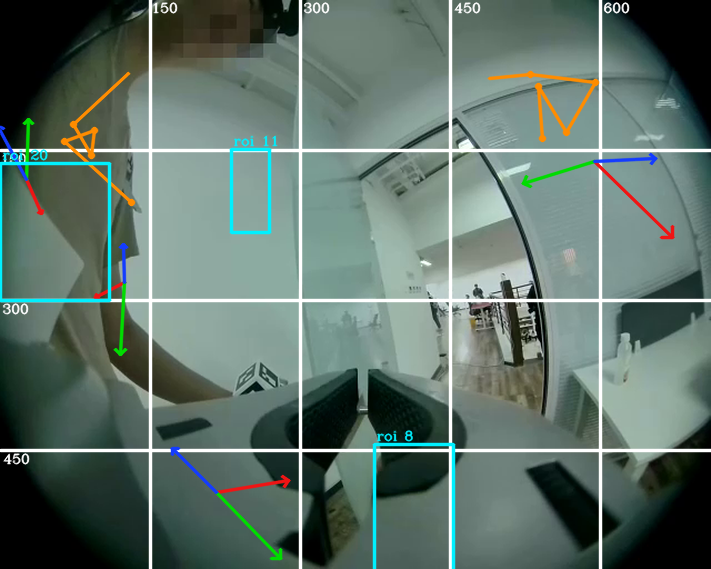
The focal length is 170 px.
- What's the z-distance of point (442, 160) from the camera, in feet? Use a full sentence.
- Seen from the camera, point (442, 160) lies at a depth of 7.3 feet.
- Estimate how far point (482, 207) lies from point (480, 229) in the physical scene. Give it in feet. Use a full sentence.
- The vector from point (480, 229) to point (482, 207) has a length of 1.1 feet.
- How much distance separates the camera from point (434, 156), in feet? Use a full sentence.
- Measured from the camera, point (434, 156) is 7.0 feet away.
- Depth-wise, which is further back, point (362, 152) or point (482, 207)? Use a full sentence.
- Of the two, point (362, 152) and point (482, 207), the farther is point (482, 207).
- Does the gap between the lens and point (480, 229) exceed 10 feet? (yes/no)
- no
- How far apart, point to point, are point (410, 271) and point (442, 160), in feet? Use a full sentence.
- Measured in 3D, the distance from point (410, 271) to point (442, 160) is 6.5 feet.
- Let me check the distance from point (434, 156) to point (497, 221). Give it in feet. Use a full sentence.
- Taking depth into account, point (434, 156) and point (497, 221) are 4.6 feet apart.
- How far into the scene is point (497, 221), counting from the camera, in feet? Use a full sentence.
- The camera sees point (497, 221) at a depth of 6.3 feet.
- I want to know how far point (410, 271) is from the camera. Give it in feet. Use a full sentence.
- Point (410, 271) is at a depth of 7.9 feet.
